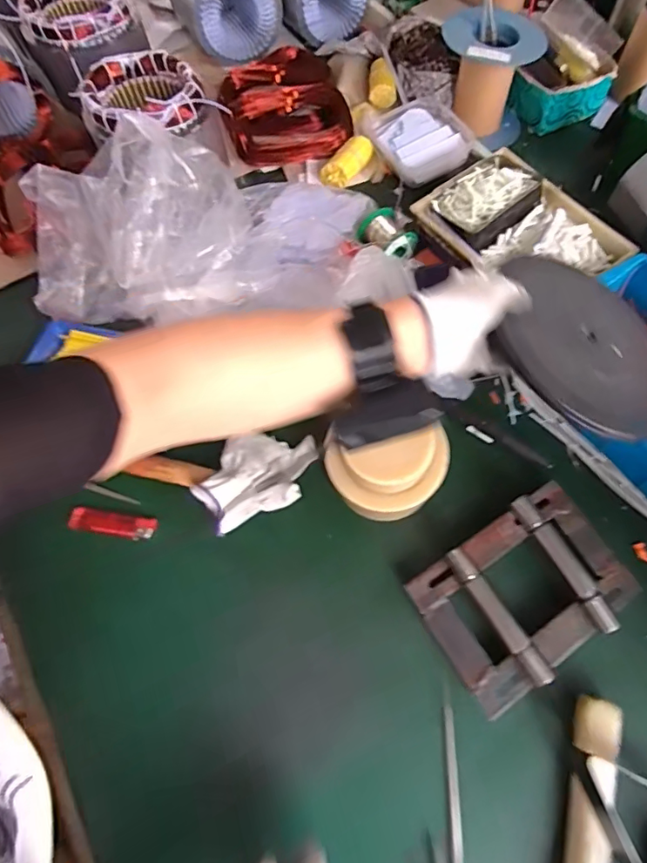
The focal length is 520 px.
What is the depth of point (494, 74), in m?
0.764
